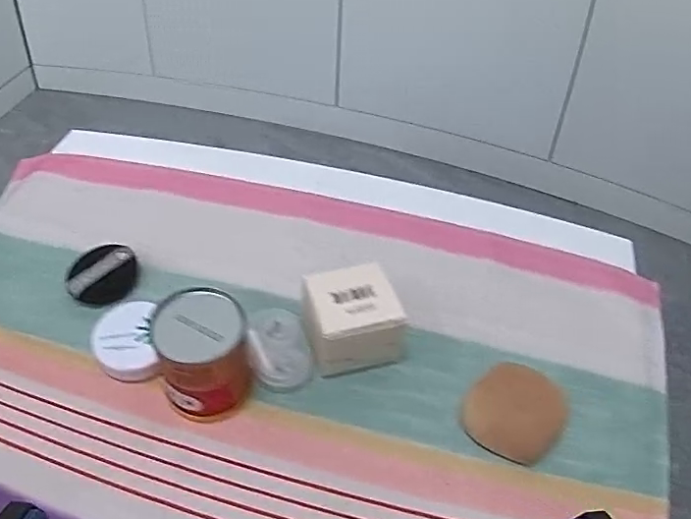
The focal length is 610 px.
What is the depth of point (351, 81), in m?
1.194
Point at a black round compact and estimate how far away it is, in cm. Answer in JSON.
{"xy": [101, 274], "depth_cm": 41.8}
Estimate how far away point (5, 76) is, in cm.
138.5
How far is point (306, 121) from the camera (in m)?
1.318
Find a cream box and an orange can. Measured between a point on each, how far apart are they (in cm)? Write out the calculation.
Cream box: pixel (354, 320), depth ≈ 35.4 cm
Orange can: pixel (204, 353), depth ≈ 32.3 cm
Offset in the image plane ≈ 8.5 cm
Depth offset = 35.4 - 32.3 = 3.1 cm
Distance = √(offset in the image plane² + depth offset²) = √(8.5² + 3.1²) = 9.0 cm
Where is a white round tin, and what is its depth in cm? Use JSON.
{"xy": [129, 340], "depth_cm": 38.1}
